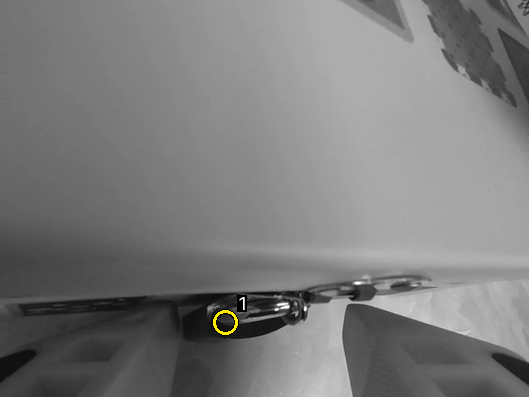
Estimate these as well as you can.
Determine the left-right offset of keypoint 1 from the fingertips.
1.0 centimetres left
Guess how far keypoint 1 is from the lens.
approx. 8.7 centimetres
